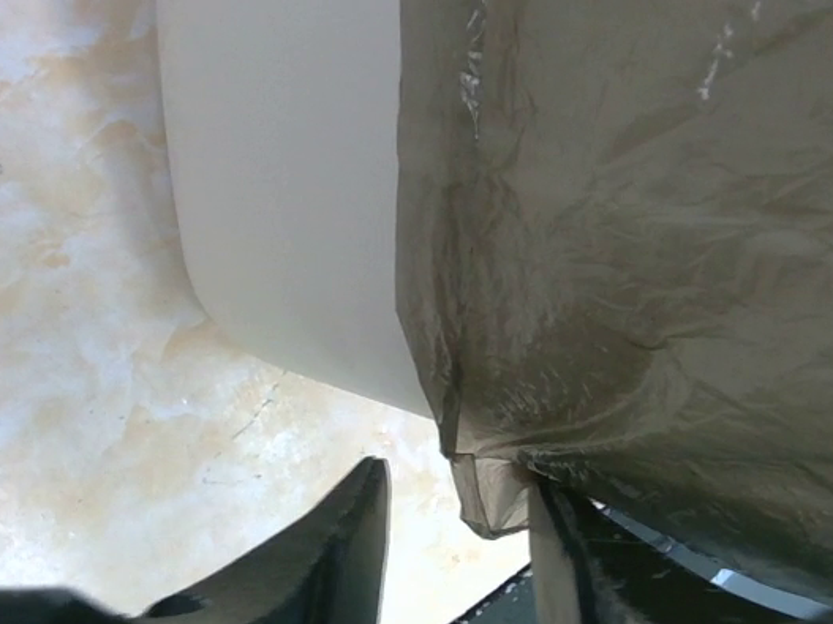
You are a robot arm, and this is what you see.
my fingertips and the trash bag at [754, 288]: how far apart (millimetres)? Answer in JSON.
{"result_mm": 81}
